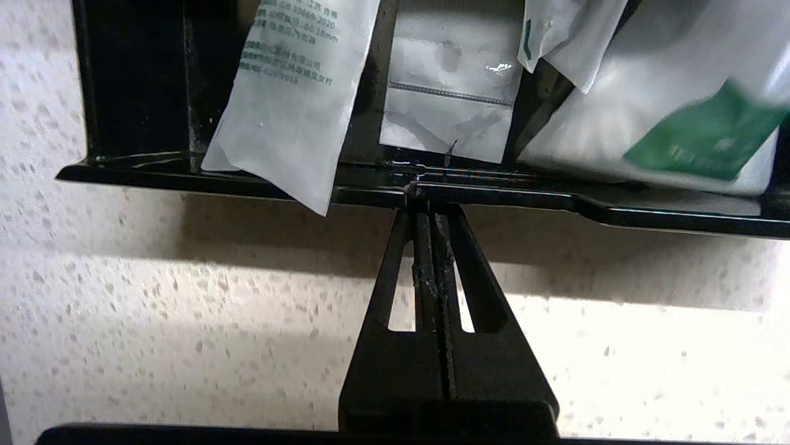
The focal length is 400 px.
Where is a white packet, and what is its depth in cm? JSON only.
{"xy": [453, 81], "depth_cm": 13.2}
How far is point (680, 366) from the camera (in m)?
0.15
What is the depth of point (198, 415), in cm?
17.8
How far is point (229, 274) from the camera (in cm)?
16.3
